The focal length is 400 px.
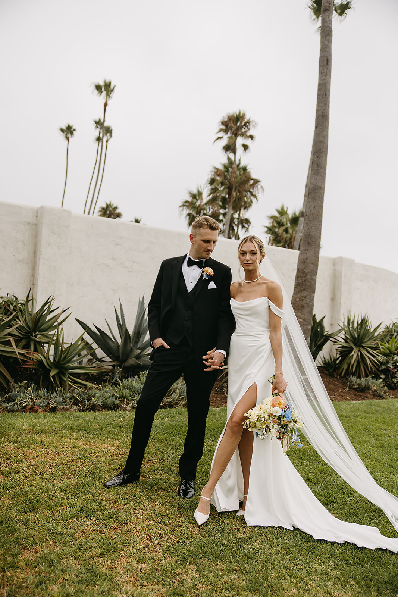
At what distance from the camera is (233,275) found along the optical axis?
27.5 ft

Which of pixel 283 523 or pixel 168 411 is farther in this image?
pixel 168 411

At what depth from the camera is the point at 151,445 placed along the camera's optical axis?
14.7 feet

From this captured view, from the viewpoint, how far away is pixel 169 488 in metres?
3.45

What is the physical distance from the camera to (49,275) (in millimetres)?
7242

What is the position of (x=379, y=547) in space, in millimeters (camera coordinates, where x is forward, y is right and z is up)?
(2754, 1257, -1734)

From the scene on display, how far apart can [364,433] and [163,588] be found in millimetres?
4092

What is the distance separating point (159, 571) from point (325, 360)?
26.7 feet

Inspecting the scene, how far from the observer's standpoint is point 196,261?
3.53 metres

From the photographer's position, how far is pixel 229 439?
3.09 metres

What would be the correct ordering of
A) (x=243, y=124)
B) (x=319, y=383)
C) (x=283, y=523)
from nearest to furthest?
1. (x=283, y=523)
2. (x=319, y=383)
3. (x=243, y=124)

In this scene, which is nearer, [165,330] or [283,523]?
[283,523]

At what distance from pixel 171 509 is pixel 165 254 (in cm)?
599

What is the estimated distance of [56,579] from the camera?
2.19 metres

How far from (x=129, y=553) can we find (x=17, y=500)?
105cm

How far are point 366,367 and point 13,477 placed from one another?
7910mm

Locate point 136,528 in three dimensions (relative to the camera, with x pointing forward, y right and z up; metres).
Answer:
(2.76, -0.43, -1.60)

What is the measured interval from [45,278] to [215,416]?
3963 mm

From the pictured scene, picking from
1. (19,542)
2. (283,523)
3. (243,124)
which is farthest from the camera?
(243,124)

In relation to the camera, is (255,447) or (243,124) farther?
(243,124)

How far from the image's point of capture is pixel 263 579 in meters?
2.35

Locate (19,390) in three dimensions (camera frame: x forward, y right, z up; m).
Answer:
(5.80, -2.63, -1.35)

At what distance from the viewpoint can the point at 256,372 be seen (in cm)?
322
